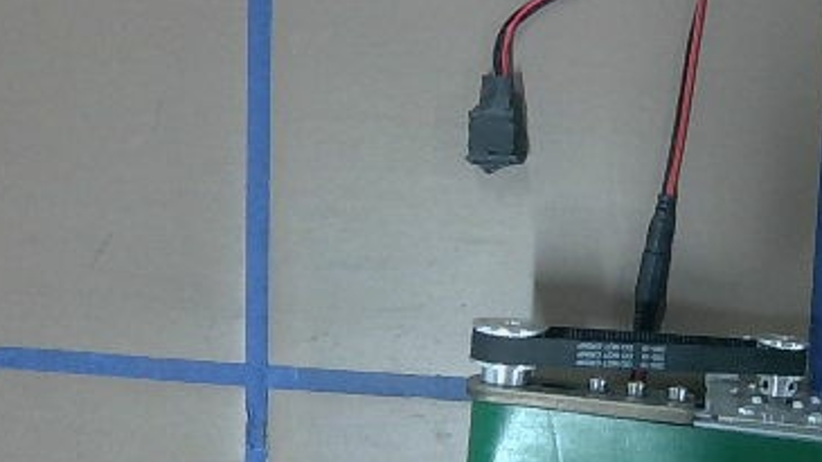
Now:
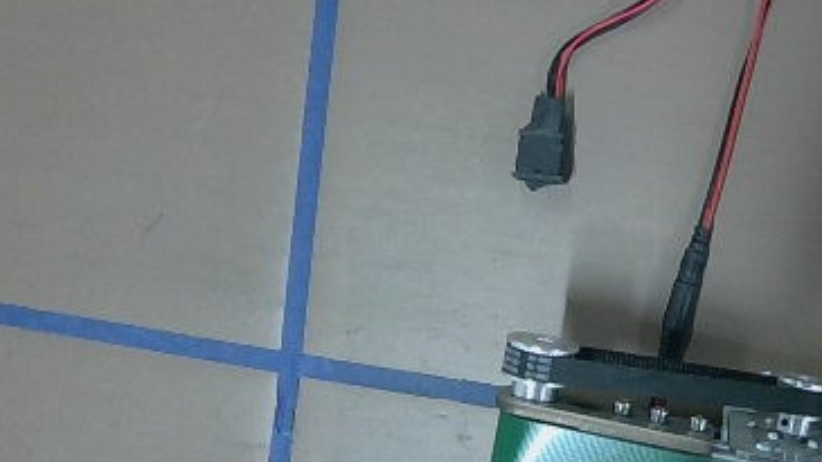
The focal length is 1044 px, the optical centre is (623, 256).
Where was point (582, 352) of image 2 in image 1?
[551, 331]
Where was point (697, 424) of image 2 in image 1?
[676, 394]
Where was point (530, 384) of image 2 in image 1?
[500, 368]
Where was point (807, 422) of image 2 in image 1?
[790, 382]
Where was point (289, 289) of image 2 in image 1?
[249, 300]
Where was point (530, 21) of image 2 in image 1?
[470, 0]
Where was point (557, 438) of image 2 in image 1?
[533, 420]
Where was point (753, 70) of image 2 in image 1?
[703, 29]
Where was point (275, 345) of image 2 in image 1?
[240, 359]
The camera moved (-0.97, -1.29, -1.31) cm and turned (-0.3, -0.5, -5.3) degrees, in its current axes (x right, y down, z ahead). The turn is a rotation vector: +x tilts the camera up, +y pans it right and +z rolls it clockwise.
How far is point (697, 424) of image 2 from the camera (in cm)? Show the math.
In image 1: (676, 394)
Lens distortion: small
Without the rotation = (676, 394) rotated by (0.3, 0.5, 5.3) degrees = (672, 393)
Parallax in y = 393 - 424 = -31 px
Pixels from centre = 393 - 256 = 137 px
Depth = (focal length · move down - pixels from centre · move ahead) / parallax = (1044 · (-1.29) - 137 · (-1.31)) / (-31) = (-1346.76 - (-179.47)) / (-31) = -1167.29 / (-31) = 37.7 cm
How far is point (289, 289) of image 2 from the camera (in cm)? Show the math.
In image 1: (249, 300)
Lens distortion: small
Without the rotation = (249, 300) rotated by (0.3, 0.5, 5.3) degrees = (257, 260)
Parallax in x = 257 - 289 = -32 px
Pixels from centre = 257 - 623 = -366 px
Depth = (focal length · move right - pixels from centre · move ahead) / parallax = (1044 · (-0.97) - (-366) · (-1.31)) / (-32) = (-1012.68 - 479.46) / (-32) = -1492.14 / (-32) = 46.6 cm
